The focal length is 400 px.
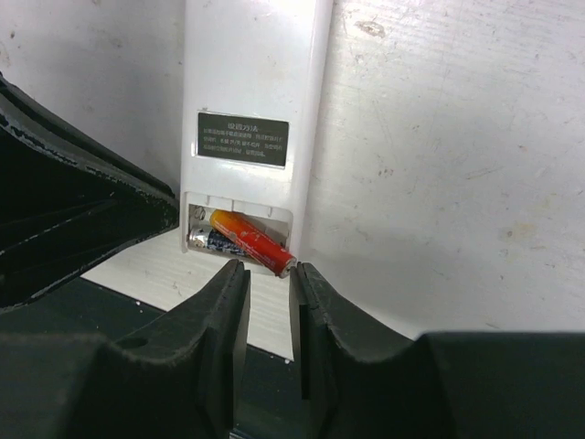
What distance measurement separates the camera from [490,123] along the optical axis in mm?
150

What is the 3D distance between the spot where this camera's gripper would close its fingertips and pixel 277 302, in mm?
51

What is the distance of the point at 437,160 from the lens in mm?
158

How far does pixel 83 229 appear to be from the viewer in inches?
5.71

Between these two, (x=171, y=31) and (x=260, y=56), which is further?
(x=171, y=31)

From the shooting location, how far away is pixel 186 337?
75 millimetres

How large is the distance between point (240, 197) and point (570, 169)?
0.408ft

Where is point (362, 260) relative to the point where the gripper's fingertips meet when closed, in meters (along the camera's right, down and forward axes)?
(0.040, 0.000, 0.029)

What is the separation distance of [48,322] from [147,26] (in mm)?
184

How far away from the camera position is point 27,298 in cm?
13.5

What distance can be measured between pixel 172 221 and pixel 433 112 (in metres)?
0.117

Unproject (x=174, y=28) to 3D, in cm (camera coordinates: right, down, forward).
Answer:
(-5.0, -8.0, 16.4)

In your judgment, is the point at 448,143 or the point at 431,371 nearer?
the point at 431,371

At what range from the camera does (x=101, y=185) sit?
0.139m

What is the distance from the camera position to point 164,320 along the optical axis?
86 mm

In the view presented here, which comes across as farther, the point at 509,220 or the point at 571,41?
the point at 509,220

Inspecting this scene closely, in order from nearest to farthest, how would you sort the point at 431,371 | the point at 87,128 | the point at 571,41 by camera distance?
1. the point at 431,371
2. the point at 571,41
3. the point at 87,128

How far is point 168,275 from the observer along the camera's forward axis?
0.205 metres

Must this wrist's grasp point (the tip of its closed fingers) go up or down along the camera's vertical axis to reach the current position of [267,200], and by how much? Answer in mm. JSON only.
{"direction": "up", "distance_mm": 26}

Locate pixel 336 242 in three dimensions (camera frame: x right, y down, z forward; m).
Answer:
(0.020, 0.010, 0.178)

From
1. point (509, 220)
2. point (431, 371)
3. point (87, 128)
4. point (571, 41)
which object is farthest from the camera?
point (87, 128)

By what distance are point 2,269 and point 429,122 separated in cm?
16.1

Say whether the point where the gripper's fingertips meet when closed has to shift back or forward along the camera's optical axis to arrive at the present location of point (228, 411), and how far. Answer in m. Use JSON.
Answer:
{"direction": "back", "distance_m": 0.047}

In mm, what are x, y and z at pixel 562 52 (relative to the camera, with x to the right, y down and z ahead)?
(92, -57, 138)

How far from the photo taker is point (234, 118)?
152 mm

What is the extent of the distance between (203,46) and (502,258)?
14.4cm

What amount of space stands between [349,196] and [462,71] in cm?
6.3
